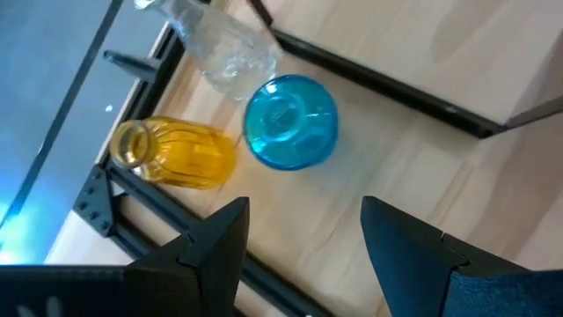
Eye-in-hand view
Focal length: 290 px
Input: In this wrist-camera shot, is the blue vase @ (290, 121) to the right or the left of the yellow vase @ (176, 155)?
Output: Right.
Input: Would the gripper, opening to 5cm, be wide enough for the blue vase @ (290, 121)? (Y/N)
Output: N.
